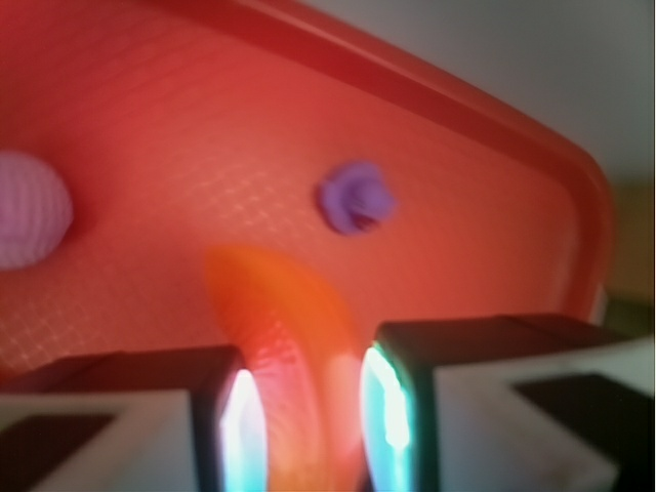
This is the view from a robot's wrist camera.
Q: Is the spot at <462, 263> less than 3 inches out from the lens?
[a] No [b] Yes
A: a
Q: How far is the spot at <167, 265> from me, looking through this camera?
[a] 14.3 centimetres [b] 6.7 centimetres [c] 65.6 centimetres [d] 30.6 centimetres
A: a
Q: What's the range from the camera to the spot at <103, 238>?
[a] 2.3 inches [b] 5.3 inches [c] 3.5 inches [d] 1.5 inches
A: b
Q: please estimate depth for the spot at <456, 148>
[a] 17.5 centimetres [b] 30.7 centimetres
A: a
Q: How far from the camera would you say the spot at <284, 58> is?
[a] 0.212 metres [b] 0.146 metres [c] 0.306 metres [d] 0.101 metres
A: b
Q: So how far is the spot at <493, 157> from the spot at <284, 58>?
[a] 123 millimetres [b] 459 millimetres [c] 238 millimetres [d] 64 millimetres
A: a
